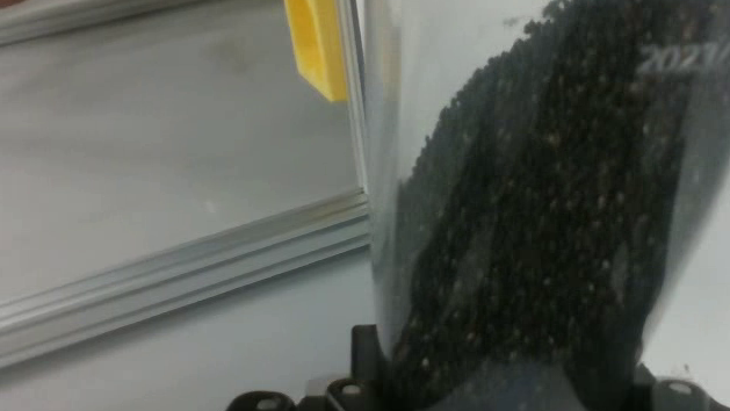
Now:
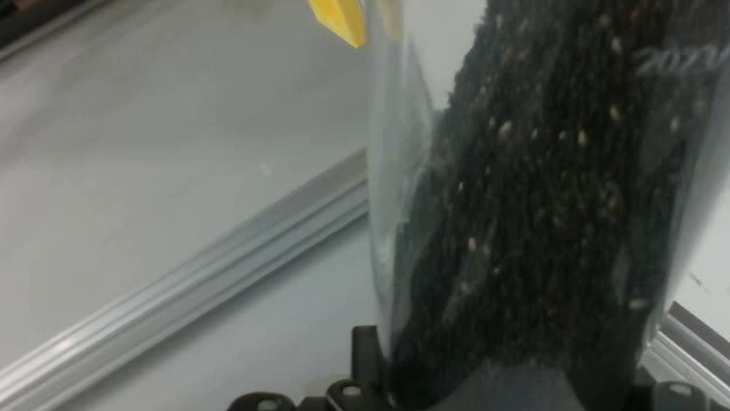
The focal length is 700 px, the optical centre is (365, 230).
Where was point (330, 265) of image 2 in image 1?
[254, 312]
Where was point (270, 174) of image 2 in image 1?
[214, 214]
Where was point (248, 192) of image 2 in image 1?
[187, 226]
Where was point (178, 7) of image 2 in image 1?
[161, 46]
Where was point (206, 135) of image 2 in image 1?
[157, 164]
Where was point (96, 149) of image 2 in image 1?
[38, 154]
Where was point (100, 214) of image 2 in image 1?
[22, 216]
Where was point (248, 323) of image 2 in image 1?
[151, 354]
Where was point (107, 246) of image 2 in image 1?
[19, 249]
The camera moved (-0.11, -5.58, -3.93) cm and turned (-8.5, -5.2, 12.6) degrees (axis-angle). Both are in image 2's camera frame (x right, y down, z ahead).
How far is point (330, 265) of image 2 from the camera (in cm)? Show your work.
Match in image 1: (254, 312)
Lens distortion: small
Without the rotation = (254, 312) rotated by (8.5, 5.2, -12.6) degrees = (327, 223)
Disparity in y = 223 - 265 = -42 px
Pixels from centre = 223 - 230 = -7 px
Depth = (focal length * move down - pixels from centre * move ahead) / disparity = (700 * (-5.58) - (-7) * (-3.93)) / (-42) = (-3906 - 27.51) / (-42) = -3933.51 / (-42) = 93.7 cm
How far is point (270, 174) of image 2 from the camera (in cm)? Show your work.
Match in image 1: (214, 214)
Lens distortion: small
Without the rotation = (214, 214) rotated by (8.5, 5.2, -12.6) degrees = (266, 137)
Disparity in y = 137 - 174 = -37 px
Pixels from centre = 137 - 230 = -93 px
Depth = (focal length * move down - pixels from centre * move ahead) / disparity = (700 * (-5.58) - (-93) * (-3.93)) / (-37) = (-3906 - 365.49) / (-37) = -4271.49 / (-37) = 115.4 cm
